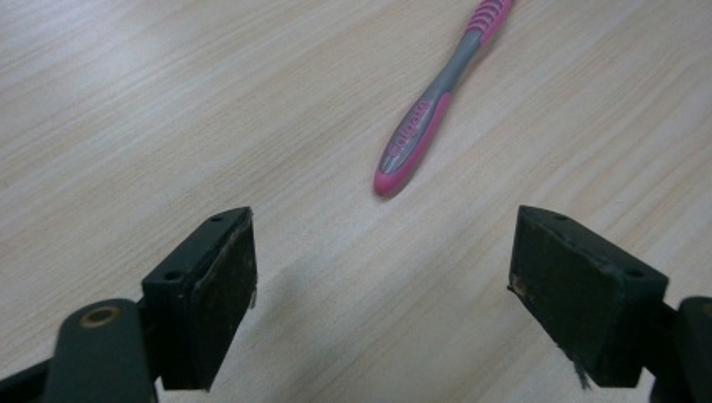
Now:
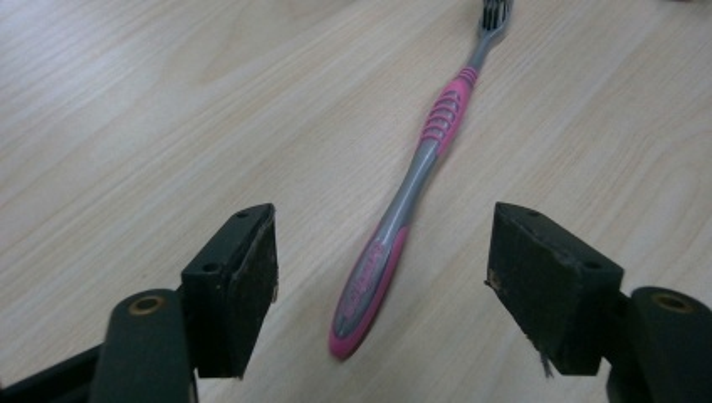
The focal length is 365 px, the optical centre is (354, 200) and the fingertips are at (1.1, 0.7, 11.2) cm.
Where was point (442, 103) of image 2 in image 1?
[488, 2]
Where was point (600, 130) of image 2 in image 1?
[633, 42]
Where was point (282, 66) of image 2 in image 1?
out of view
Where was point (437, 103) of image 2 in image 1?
[483, 2]
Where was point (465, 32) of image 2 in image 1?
out of view
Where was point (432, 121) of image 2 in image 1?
[477, 15]
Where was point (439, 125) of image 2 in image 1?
[484, 18]
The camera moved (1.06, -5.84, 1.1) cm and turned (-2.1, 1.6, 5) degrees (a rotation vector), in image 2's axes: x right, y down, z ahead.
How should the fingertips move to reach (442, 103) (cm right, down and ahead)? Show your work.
Same point in image 1: (488, 2)
Lens distortion: small
Without the rotation = (488, 2) rotated by (2.1, -1.6, -5) degrees = (461, -24)
Parallax in y = -24 - 103 = -127 px
Pixels from centre = -24 - 200 = -224 px
Depth = (focal length × move down - pixels from centre × move ahead) / parallax = (365 × (-5.84) - (-224) × 1.1) / (-127) = (-2131.6 - (-246.4)) / (-127) = -1885.2 / (-127) = 14.8 cm
Right of the camera = (x - centre x) × depth / focal length = (442 - 354) × 14.8 / 365 = 3.6 cm
Down from the camera = (y - centre y) × depth / focal length = (103 - 200) × 14.8 / 365 = -3.9 cm
From the fingertips = (right, down, depth) - fingertips = (3.6, -3.9, 14.8) - (1.1, 0.7, 11.2) = (2.5, -4.6, 3.6) cm
Between the fingers? no
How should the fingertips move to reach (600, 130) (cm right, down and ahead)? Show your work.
Same point in image 1: (633, 42)
Lens distortion: small
Without the rotation = (633, 42) rotated by (2.1, -1.6, -5) degrees = (607, 6)
Parallax in y = 6 - 130 = -124 px
Pixels from centre = 6 - 200 = -194 px
Depth = (focal length × move down - pixels from centre × move ahead) / parallax = (365 × (-5.84) - (-194) × 1.1) / (-124) = (-2131.6 - (-213.4)) / (-124) = -1918.2 / (-124) = 15.5 cm
Right of the camera ≈ 10.6 cm
Down from the camera ≈ -3.0 cm
From the fingertips = (right, down, depth) - fingertips = (10.6, -3.0, 15.5) - (1.1, 0.7, 11.2) = (9.5, -3.7, 4.3) cm
Between the fingers? no
